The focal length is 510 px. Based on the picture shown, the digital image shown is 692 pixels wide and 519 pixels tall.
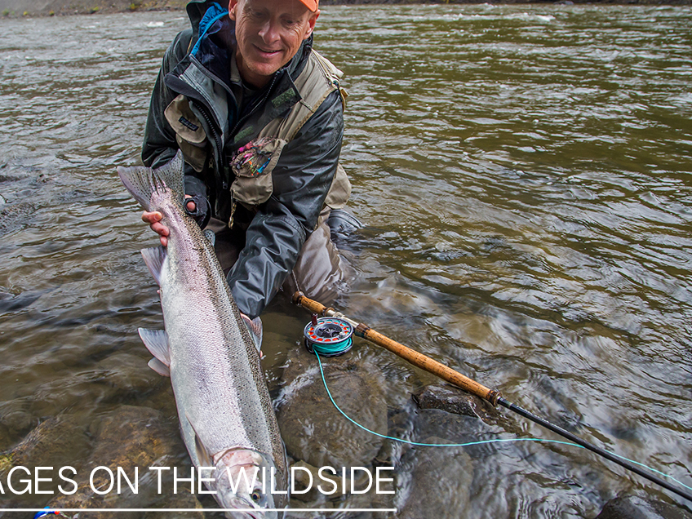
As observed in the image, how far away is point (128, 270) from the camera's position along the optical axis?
13.5ft

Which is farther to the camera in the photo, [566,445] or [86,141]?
[86,141]

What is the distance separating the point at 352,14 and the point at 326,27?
11048 millimetres

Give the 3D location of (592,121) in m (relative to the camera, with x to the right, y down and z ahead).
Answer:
(3.87, -2.20, 8.43)

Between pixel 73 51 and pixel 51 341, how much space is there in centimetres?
1938

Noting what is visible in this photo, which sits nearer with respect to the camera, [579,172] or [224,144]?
[224,144]

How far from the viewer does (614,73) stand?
11534 millimetres

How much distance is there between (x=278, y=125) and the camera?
11.0 feet

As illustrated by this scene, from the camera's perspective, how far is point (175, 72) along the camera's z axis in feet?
10.3

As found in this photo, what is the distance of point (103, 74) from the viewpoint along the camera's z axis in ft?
42.9

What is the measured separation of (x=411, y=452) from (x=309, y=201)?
176cm

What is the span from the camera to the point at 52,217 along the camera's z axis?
5048 millimetres

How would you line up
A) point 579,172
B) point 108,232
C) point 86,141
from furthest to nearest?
point 86,141 > point 579,172 > point 108,232

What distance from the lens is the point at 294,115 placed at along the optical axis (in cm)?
332

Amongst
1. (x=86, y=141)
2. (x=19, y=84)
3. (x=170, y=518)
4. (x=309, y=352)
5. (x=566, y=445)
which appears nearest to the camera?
(x=170, y=518)

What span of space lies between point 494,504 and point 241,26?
2.83 meters

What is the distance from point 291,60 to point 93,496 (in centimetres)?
264

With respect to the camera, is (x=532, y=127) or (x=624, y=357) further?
(x=532, y=127)

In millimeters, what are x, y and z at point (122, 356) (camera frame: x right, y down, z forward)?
(-1415, 612, 3136)

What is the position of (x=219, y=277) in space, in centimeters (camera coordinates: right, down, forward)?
(-68, 10, 268)

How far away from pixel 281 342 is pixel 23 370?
1585 mm

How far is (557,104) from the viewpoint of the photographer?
939cm

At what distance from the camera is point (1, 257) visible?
4205 mm
